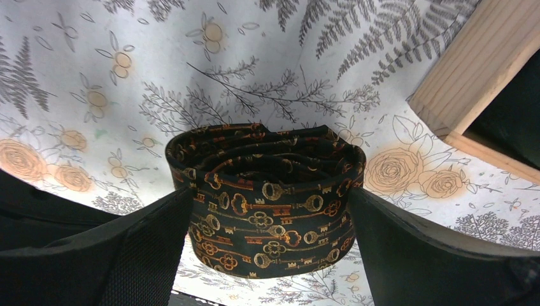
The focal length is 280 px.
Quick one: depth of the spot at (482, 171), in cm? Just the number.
19.6
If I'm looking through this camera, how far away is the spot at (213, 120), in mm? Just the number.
188
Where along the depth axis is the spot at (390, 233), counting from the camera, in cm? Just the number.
9.7
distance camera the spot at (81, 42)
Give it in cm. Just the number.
16.5
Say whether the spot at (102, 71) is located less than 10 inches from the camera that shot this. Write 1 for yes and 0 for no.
1
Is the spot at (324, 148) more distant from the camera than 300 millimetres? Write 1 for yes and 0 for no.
0
